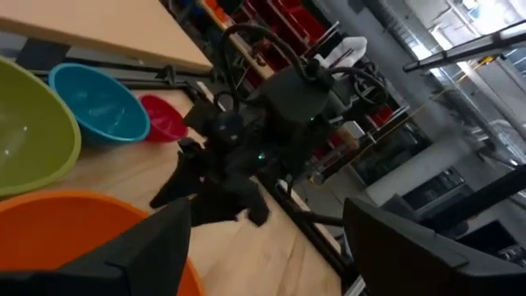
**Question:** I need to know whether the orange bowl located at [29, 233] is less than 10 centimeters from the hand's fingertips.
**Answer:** No

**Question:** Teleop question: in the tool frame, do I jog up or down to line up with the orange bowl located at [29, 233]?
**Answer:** Down

